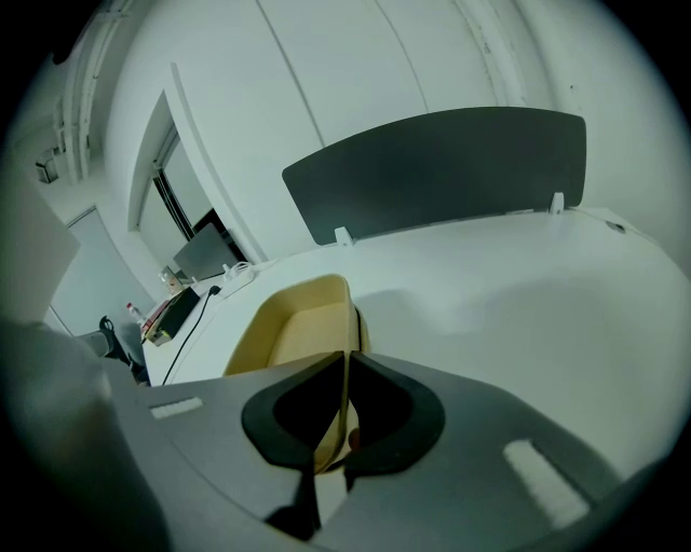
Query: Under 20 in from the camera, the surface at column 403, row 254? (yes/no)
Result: yes
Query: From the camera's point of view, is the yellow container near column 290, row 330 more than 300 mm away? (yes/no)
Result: no
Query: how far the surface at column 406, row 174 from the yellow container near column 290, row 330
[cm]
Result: 37 cm
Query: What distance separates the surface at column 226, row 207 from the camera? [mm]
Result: 572 mm
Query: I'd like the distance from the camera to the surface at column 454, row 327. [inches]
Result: 7 in
